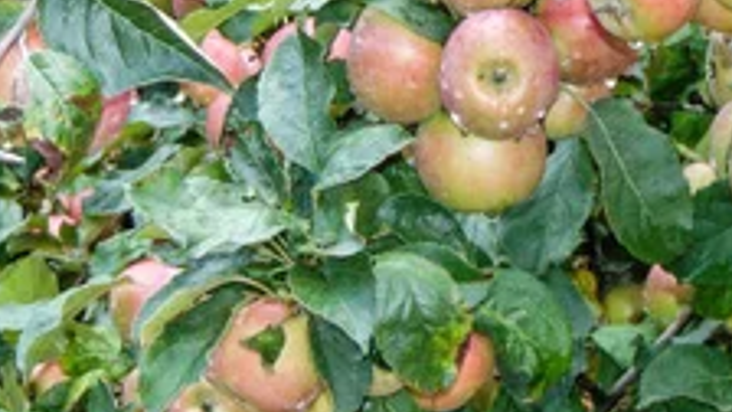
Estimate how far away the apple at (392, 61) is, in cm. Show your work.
Edges: (386, 14), (386, 122)
Actual span ≈ 7.6 cm
Span in the image = 122 − 14 = 108 px
Focal length ≈ 2050 px
Distance from the camera = focal length × actual span / span in the image = 2050 × 7.6 / 108 = 144.3 cm
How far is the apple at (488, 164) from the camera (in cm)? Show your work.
Edges: (413, 161), (547, 161)
Actual span ≈ 9.4 cm
Span in the image = 547 − 413 = 134 px
Distance from the camera = focal length × actual span / span in the image = 2050 × 9.4 / 134 = 143.8 cm
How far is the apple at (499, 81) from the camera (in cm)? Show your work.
Edges: (499, 8), (499, 139)
Actual span ≈ 8.7 cm
Span in the image = 139 − 8 = 131 px
Distance from the camera = focal length × actual span / span in the image = 2050 × 8.7 / 131 = 136.1 cm
